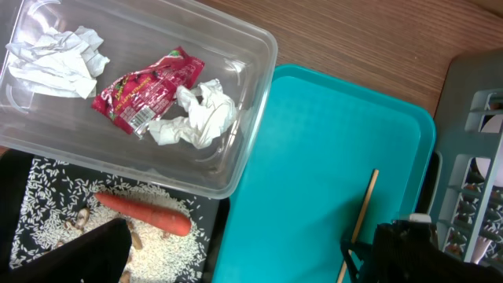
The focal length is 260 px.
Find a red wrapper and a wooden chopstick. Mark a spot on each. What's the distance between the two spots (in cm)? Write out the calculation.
Red wrapper: pixel (137, 99), depth: about 32.2 cm
Wooden chopstick: pixel (376, 171), depth: about 41.1 cm
Gap in the image plane: about 36.1 cm
Depth gap = 41.1 - 32.2 = 8.9 cm
Straight-line distance = sqrt(gap in the image plane^2 + depth gap^2) = sqrt(36.1^2 + 8.9^2) = 37.2 cm
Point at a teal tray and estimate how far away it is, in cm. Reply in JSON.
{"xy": [339, 130], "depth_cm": 39.8}
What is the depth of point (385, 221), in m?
0.422
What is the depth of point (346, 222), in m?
0.410
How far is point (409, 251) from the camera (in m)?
0.075
